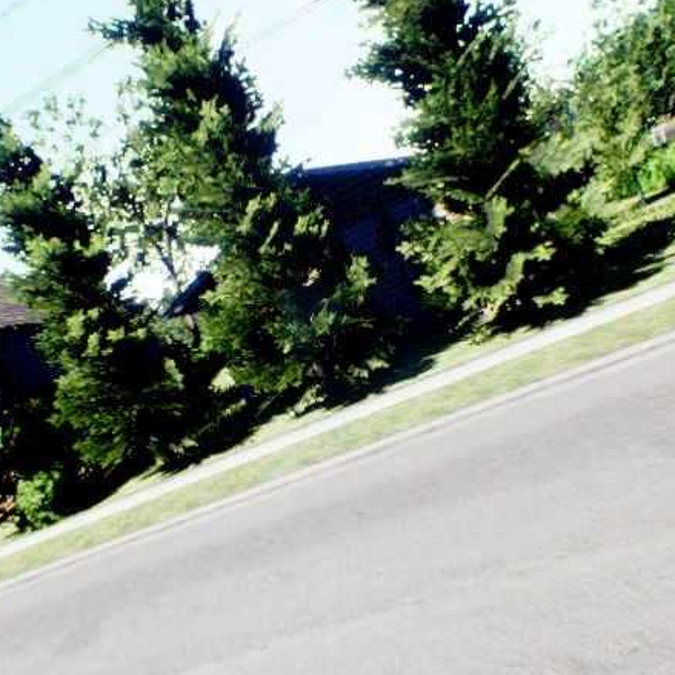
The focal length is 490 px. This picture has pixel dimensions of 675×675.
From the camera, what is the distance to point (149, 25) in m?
12.1

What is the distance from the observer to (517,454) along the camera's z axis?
6.49 m

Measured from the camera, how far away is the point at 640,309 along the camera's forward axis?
1006 centimetres

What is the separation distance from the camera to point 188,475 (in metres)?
12.4

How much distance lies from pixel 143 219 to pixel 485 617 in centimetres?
3316

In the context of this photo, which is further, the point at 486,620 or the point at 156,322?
the point at 156,322

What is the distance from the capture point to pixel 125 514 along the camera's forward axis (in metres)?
11.3

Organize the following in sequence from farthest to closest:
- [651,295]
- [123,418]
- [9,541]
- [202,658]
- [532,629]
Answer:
1. [9,541]
2. [123,418]
3. [651,295]
4. [202,658]
5. [532,629]

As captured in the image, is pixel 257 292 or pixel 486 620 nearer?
pixel 486 620

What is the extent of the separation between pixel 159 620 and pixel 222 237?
822 centimetres

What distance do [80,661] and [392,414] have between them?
22.0 feet

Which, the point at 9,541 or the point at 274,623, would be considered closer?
the point at 274,623

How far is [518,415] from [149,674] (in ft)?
20.0

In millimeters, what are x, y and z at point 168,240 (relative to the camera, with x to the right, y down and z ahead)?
(-12906, -7184, 37470)

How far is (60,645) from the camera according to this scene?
6346 mm

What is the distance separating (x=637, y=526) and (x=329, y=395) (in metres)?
9.85

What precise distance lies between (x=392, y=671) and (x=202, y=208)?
11.5 m

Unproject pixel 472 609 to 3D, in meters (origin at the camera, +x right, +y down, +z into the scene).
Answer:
(1.15, 2.33, 4.06)

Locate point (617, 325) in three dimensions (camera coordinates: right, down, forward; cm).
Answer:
(527, -18, 972)

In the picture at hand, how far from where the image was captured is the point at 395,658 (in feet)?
12.6

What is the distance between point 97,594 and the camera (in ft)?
24.8

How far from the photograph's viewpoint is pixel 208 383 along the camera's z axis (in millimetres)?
15208

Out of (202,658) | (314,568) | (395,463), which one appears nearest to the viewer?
(202,658)
